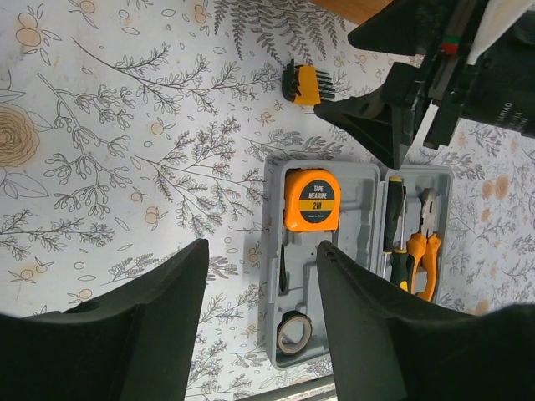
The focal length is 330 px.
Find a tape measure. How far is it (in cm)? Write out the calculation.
Location: (313, 194)
Opposite edges: (312, 170), (312, 230)
Apparent size = 230 − 170 = 60 px
Actual size ≈ 5.6 cm
Depth = focal length × actual size / apparent size = 330 × 5.6 / 60 = 30.8 cm
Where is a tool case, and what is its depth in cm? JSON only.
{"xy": [357, 237], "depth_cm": 34.9}
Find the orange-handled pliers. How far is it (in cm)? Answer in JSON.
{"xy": [424, 242], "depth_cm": 38.4}
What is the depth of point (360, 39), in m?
0.252
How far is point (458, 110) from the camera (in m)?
0.162
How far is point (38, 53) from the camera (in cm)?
20.7
